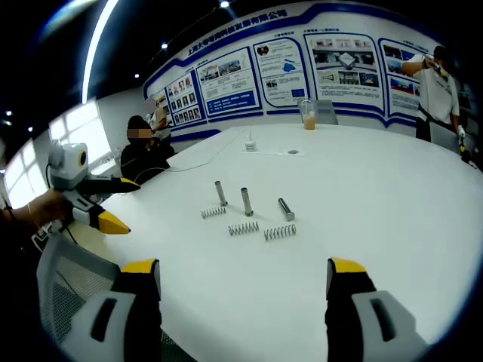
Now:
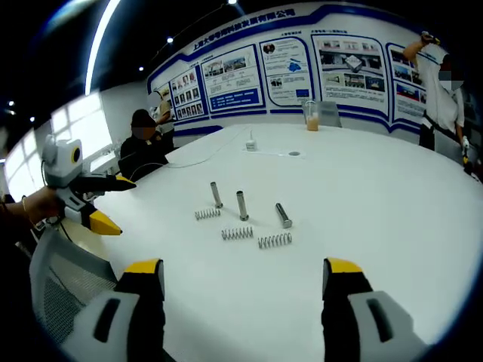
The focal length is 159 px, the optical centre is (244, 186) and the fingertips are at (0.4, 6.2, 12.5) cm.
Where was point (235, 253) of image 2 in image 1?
[239, 249]
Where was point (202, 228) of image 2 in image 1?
[207, 226]
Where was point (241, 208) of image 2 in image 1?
[245, 204]
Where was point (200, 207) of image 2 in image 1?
[206, 206]
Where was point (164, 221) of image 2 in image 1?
[169, 221]
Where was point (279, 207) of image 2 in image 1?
[282, 201]
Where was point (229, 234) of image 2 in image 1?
[235, 230]
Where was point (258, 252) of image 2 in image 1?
[263, 245]
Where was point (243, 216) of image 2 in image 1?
[248, 212]
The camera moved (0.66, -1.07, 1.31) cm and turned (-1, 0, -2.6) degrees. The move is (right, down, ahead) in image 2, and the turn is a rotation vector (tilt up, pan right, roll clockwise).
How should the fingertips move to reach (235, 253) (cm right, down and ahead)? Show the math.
Match in image 1: (239, 249)
Lens distortion: small
With the camera's turn undone = (239, 249) rotated by (1, 0, 2.6) degrees = (236, 246)
Shift in y = 246 − 253 = -7 px, too small to triangulate
Depth ≈ 22.7 cm
Right of the camera ≈ -1.4 cm
Down from the camera ≈ 10.3 cm
From the fingertips = (right, down, depth) − fingertips = (-1.4, 10.3, 22.7) − (0.4, 6.2, 12.5) = (-1.8, 4.1, 10.2) cm
Between the fingers? no
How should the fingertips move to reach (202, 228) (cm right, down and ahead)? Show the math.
Match in image 1: (207, 226)
Lens distortion: small
With the camera's turn undone = (207, 226) rotated by (1, 0, 2.6) degrees = (205, 221)
Shift in y = 221 − 228 = -7 px, too small to triangulate
Depth ≈ 28.3 cm
Right of the camera ≈ -7.8 cm
Down from the camera ≈ 8.0 cm
From the fingertips = (right, down, depth) − fingertips = (-7.8, 8.0, 28.3) − (0.4, 6.2, 12.5) = (-8.2, 1.8, 15.8) cm
Between the fingers? no
